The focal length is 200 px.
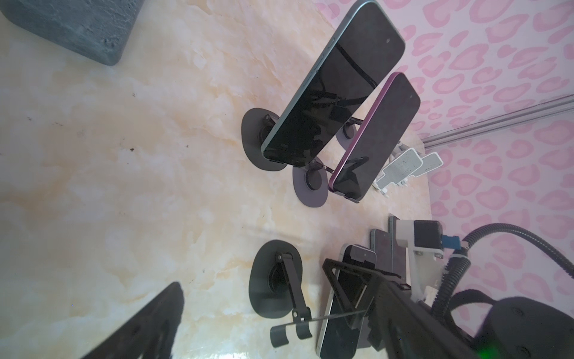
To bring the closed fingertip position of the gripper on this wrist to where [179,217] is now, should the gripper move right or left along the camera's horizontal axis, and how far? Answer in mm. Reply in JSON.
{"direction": "left", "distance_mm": 94}

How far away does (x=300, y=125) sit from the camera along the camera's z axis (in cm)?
19.6

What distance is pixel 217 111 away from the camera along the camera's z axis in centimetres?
23.6

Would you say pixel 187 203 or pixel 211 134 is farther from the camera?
pixel 211 134

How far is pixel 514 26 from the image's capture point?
443 millimetres

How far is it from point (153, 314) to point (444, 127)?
37.91 inches

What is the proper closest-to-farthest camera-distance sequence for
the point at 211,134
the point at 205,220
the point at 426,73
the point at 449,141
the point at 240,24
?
the point at 205,220 → the point at 211,134 → the point at 240,24 → the point at 426,73 → the point at 449,141

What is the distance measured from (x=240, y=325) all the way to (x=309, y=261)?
12.1 centimetres

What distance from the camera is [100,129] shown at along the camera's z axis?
165 millimetres

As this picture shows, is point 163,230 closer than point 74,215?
No

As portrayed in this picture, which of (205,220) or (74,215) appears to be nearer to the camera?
(74,215)

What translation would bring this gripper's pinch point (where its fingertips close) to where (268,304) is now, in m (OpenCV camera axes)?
(-0.012, 0.085, 0.140)

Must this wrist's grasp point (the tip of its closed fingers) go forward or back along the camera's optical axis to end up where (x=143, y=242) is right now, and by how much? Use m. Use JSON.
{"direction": "forward", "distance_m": 0.076}

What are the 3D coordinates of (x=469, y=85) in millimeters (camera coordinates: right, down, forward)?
(551, -254, 580)

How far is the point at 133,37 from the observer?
7.56 inches

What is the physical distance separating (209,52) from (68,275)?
0.782 feet

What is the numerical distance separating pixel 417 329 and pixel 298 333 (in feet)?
0.607

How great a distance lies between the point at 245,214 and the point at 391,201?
16.53 inches

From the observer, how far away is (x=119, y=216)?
16.3 centimetres

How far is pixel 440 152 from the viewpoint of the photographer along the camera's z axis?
0.782 m

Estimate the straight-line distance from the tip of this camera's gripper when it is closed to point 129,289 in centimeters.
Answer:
13.8

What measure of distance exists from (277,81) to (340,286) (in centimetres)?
29.5

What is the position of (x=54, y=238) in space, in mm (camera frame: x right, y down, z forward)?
(-156, 38, 139)

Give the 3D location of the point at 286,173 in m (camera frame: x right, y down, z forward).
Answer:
(0.010, -0.008, 0.290)

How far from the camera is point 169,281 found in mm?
177

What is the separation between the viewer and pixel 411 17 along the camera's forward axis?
45.4 centimetres

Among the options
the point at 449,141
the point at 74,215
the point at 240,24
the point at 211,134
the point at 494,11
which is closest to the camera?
the point at 74,215
